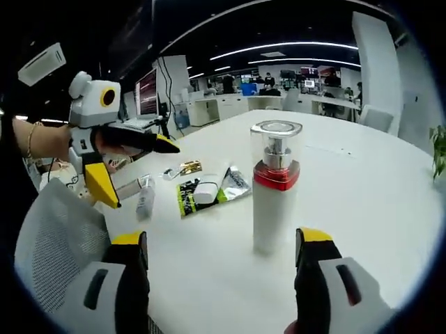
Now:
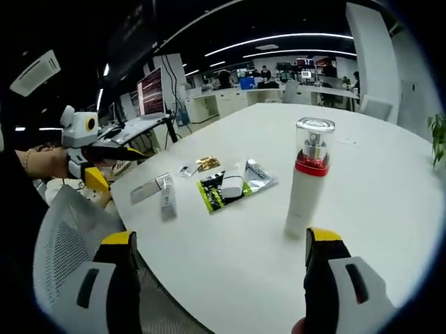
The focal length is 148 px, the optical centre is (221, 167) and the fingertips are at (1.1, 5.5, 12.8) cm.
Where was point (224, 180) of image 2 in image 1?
[198, 185]
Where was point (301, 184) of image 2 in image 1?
[261, 196]
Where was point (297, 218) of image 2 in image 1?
[262, 232]
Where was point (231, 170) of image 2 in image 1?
[208, 175]
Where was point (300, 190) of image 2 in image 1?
[261, 203]
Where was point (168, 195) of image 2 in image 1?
[145, 196]
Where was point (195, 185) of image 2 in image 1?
[174, 188]
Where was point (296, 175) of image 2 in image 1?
[255, 187]
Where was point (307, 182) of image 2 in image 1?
[268, 195]
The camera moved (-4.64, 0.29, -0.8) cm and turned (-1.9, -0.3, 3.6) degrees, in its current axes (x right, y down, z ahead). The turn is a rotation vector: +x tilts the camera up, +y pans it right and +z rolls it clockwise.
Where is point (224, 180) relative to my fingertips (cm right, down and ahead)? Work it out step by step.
Same point in image 1: (198, 185)
Lens distortion: small
Without the rotation = (198, 185) rotated by (1.9, 0.3, -3.6) degrees = (200, 181)
Shift in x = 200 − 224 = -24 px
Pixels from centre = 200 − 221 = -21 px
Depth = (focal length × move right − pixels from centre × move ahead) / shift = (148 × (-4.64) − (-21) × (-0.8)) / (-24) = (-686.72 − 16.8) / (-24) = -703.52 / (-24) = 29.3 cm
Right of the camera = (x − centre x) × depth / focal length = (224 − 221) × 29.3 / 148 = 0.6 cm
Down from the camera = (y − centre y) × depth / focal length = (180 − 167) × 29.3 / 148 = 2.6 cm
From the fingertips = (right, down, depth) − fingertips = (0.6, 2.6, 29.3) − (1.1, 5.5, 12.8) = (-0.5, -2.9, 16.5) cm
Is that point where the fingertips would close? no
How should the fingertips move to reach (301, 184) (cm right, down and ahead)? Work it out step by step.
Same point in image 1: (261, 196)
Lens distortion: too large to triangulate
Estimated depth ≈ 14.1 cm
Right of the camera ≈ 8.6 cm
Down from the camera ≈ 1.8 cm
From the fingertips = (right, down, depth) − fingertips = (8.6, 1.8, 14.1) − (1.1, 5.5, 12.8) = (7.5, -3.7, 1.3) cm
Is that point where the fingertips would close? no
